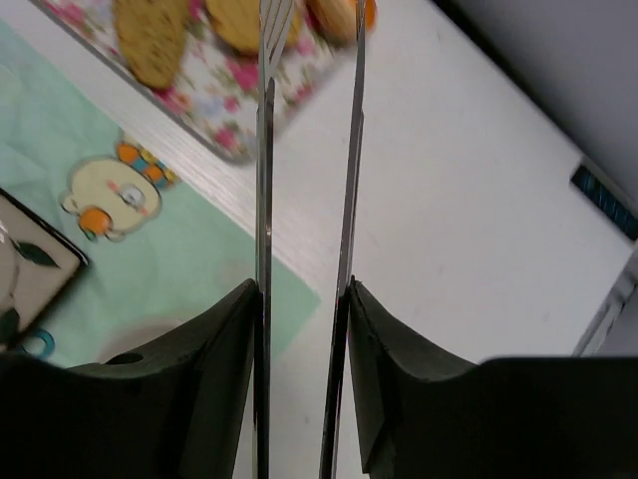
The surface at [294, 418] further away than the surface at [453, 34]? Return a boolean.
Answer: false
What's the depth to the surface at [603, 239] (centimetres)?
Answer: 42.9 cm
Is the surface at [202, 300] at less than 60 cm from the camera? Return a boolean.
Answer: true
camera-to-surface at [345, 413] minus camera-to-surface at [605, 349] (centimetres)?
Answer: -7.8 cm
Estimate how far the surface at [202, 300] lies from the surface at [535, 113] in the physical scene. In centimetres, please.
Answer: 39.6 cm
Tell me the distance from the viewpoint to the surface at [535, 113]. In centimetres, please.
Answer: 42.1 cm
